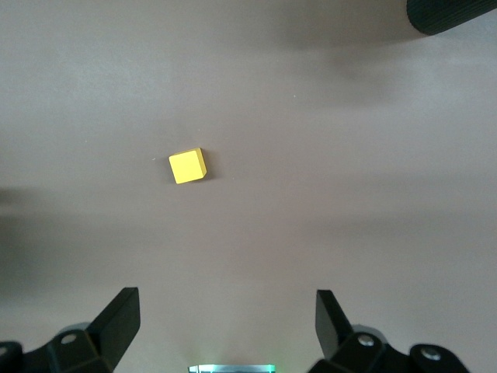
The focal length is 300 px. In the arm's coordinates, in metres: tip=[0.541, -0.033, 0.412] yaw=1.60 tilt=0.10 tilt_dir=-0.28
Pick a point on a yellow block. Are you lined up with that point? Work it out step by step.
Yellow block: at (187, 163)
Going straight down, the gripper lands at: (249, 173)
Gap right in the picture ≈ -0.103 m
Gap up in the picture ≈ 0.027 m
Picture right, in the arm's axes = (cos(yaw), sin(yaw)) = (cos(1.60), sin(1.60)) = (-0.029, 1.000)
Picture up, in the arm's axes = (-sin(yaw), cos(yaw)) = (-1.000, -0.029)
Move = gap right × picture right + gap up × picture up = -0.103 × (-0.029, 1.000) + 0.027 × (-1.000, -0.029) = (-0.024, -0.104) m
New position = tip + move = (0.541, -0.033) + (-0.024, -0.104) = (0.517, -0.137) m
Distance to move = √((-0.024)² + (-0.104)²) = 0.107 m
Lined up (within 0.02 m)? 0.107 ≥ 0.02, so no
